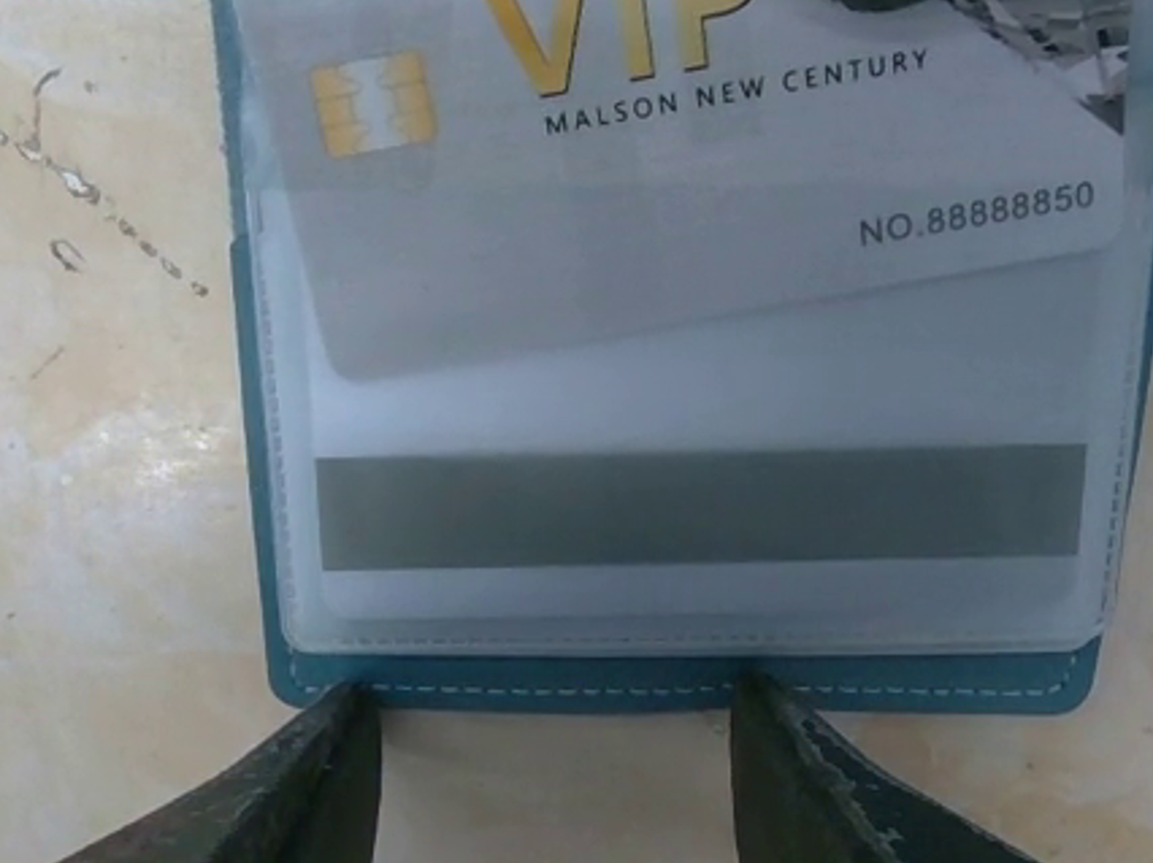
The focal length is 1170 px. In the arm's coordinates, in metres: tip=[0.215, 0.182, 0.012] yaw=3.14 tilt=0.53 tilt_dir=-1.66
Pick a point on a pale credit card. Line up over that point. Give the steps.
Pale credit card: at (613, 142)
Going straight down, the gripper lands at: (554, 696)
Offset right in the image ≈ 0.006 m
Offset up in the image ≈ 0.067 m
Image right, in the arm's axes = (cos(yaw), sin(yaw)) = (cos(3.14), sin(3.14)) = (-1.000, 0.002)
Image up, in the arm's axes = (-sin(yaw), cos(yaw)) = (-0.002, -1.000)
Move = offset right × image right + offset up × image up = 0.006 × (-1.000, 0.002) + 0.067 × (-0.002, -1.000) = (-0.006, -0.067) m
Goal = tip + move = (0.215, 0.182) + (-0.006, -0.067) = (0.209, 0.115) m
Length of the move = √((-0.006)² + (-0.067)²) = 0.067 m
Lined up to begin with (within 0.02 m)? 0.067 ≥ 0.02, so no
